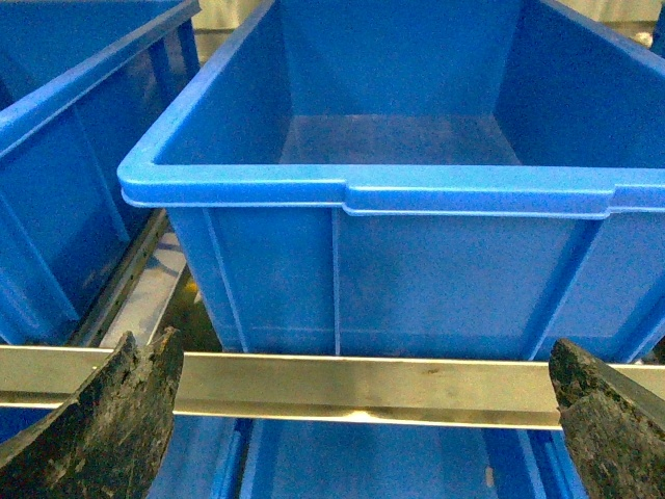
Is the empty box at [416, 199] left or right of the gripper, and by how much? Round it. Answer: Approximately 3 cm right.
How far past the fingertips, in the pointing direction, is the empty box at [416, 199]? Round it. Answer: 9 cm or so.
